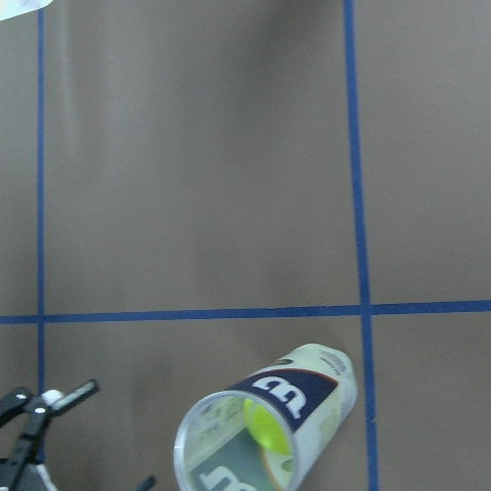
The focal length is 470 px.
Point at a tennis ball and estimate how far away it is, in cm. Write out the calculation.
Position in the image: (265, 430)
Edges: (243, 402), (286, 455)
Apparent size = sqrt((286 - 243)**2 + (455 - 402)**2) = 68 px
Physical size ~ 4.9 cm
Depth = focal length * physical size / apparent size = 470 * 4.9 / 68 = 33.9 cm
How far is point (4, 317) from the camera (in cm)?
60.7
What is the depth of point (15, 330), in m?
0.600
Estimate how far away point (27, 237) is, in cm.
60.1
